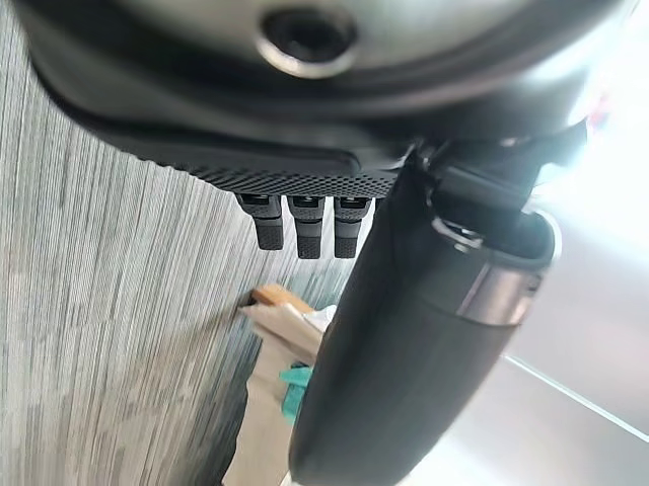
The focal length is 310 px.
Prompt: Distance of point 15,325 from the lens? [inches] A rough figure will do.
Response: 25in

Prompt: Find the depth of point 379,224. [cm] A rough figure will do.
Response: 6cm

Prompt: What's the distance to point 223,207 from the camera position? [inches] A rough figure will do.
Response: 37in

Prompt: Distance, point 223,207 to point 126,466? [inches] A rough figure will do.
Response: 45in

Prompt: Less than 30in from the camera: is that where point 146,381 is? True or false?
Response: false

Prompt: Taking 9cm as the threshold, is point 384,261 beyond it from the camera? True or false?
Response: false

